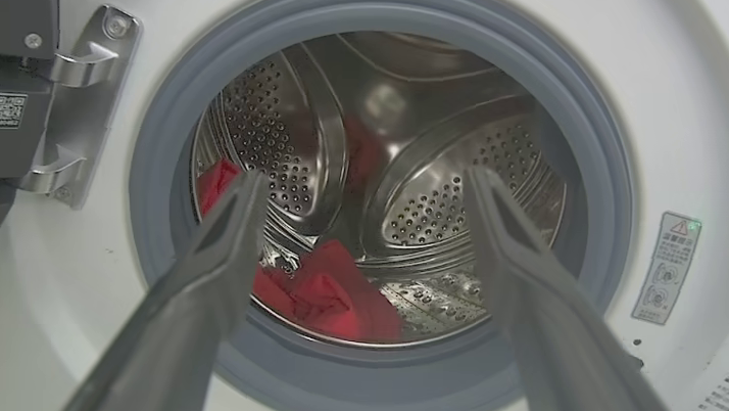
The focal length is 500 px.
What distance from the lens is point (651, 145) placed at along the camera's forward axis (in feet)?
0.995

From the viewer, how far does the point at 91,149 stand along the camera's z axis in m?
0.331

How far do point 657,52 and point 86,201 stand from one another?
0.381 metres

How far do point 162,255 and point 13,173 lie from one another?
0.363ft

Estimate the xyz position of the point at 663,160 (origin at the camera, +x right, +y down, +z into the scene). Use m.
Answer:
(0.186, -0.028, 0.307)

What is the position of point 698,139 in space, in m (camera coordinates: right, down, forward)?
(0.204, -0.040, 0.297)

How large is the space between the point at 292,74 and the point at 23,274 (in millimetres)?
431

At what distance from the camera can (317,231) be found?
0.796 metres

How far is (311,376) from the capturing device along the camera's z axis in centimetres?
42.8

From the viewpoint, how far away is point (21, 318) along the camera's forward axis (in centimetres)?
37.4

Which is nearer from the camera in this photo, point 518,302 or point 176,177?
point 518,302

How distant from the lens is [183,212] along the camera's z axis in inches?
15.86

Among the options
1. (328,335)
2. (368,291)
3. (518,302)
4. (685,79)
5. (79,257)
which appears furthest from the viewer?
(368,291)

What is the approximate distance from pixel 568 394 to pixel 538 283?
1.6 cm

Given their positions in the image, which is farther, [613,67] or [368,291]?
[368,291]

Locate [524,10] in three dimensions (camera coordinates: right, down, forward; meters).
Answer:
(0.092, -0.112, 0.277)

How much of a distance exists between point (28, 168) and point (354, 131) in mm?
478

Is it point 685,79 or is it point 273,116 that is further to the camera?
point 273,116

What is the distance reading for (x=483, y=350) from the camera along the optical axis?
0.422 metres

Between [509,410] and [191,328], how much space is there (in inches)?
14.94

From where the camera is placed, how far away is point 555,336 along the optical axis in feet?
0.228

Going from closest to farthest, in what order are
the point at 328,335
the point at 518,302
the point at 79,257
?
the point at 518,302
the point at 79,257
the point at 328,335

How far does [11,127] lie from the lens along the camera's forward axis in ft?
0.867
